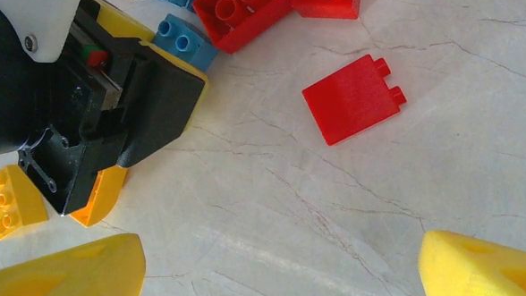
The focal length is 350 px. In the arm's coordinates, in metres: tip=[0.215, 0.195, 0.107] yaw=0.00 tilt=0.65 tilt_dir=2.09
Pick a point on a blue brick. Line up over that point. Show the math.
Blue brick: at (178, 37)
Going straight down, the gripper lands at: (345, 202)
Error right in the image ≈ -0.086 m
Error up in the image ≈ 0.092 m
Image right, in the arm's axes = (cos(yaw), sin(yaw)) = (cos(0.00), sin(0.00)) = (1.000, 0.000)
Image up, in the arm's axes = (-sin(yaw), cos(yaw)) = (0.000, 1.000)
Move = error right * image right + error up * image up = -0.086 * (1.000, 0.000) + 0.092 * (0.000, 1.000) = (-0.086, 0.092) m
New position = tip + move = (0.215, 0.195) + (-0.086, 0.092) = (0.129, 0.287) m
Distance to move = sqrt((-0.086)^2 + 0.092^2) = 0.126 m
Lined up to begin with (within 0.02 m)? 0.126 >= 0.02, so no
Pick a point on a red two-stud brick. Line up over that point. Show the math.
Red two-stud brick: at (349, 101)
Going straight down, the gripper lands at: (345, 202)
Error right in the image ≈ 0.006 m
Error up in the image ≈ 0.050 m
Image right, in the arm's axes = (cos(yaw), sin(yaw)) = (cos(0.00), sin(0.00)) = (1.000, 0.000)
Image up, in the arm's axes = (-sin(yaw), cos(yaw)) = (0.000, 1.000)
Move = error right * image right + error up * image up = 0.006 * (1.000, 0.000) + 0.050 * (0.000, 1.000) = (0.006, 0.050) m
New position = tip + move = (0.215, 0.195) + (0.006, 0.050) = (0.221, 0.245) m
Distance to move = sqrt(0.006^2 + 0.050^2) = 0.050 m
Lined up to begin with (within 0.02 m)? 0.050 >= 0.02, so no
